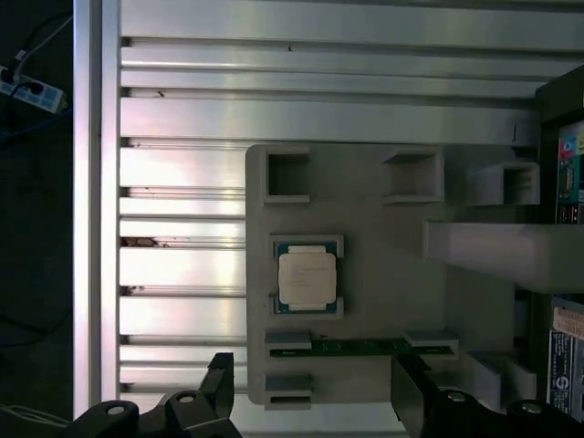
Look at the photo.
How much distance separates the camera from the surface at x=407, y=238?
286 millimetres.
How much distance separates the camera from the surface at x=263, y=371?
286 millimetres.
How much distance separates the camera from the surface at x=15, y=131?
1052 millimetres.
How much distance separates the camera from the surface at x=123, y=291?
290 millimetres.
